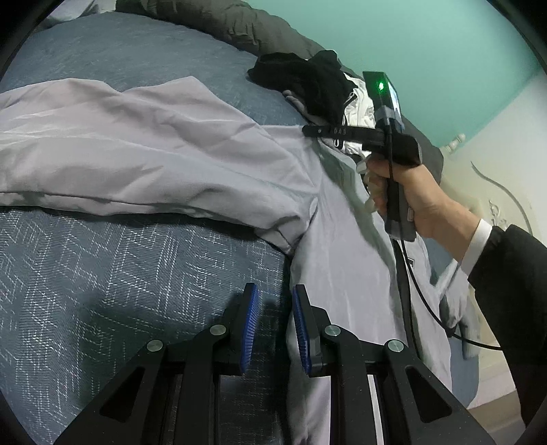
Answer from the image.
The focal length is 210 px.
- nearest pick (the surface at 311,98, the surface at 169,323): surface at 169,323
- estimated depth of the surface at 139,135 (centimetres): 13
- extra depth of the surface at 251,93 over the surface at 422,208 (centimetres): 13
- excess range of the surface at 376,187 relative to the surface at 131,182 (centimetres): 16
